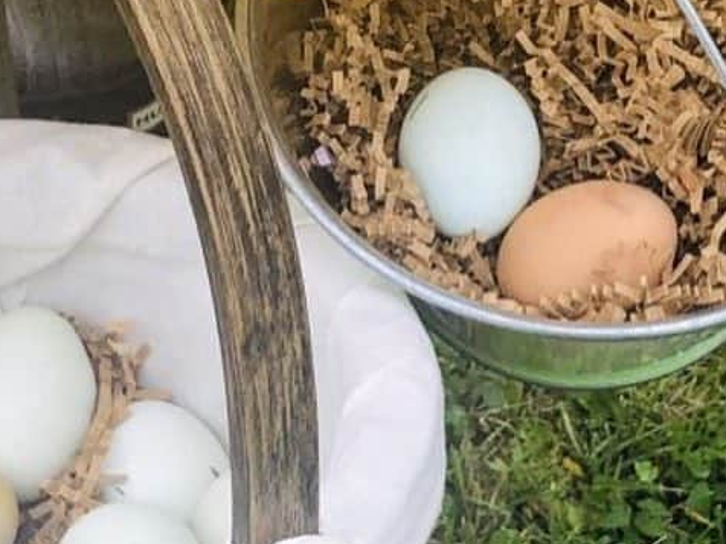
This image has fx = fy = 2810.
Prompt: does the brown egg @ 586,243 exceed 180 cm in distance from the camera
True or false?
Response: false

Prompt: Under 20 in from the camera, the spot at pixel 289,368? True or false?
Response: false

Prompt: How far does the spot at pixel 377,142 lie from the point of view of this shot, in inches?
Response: Approximately 38.2 in.

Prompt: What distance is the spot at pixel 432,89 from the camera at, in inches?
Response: That's 38.8 in.

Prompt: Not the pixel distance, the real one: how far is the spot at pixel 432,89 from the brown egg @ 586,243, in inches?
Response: Roughly 3.3 in.

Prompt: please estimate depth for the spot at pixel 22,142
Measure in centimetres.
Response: 95.5 cm or so.

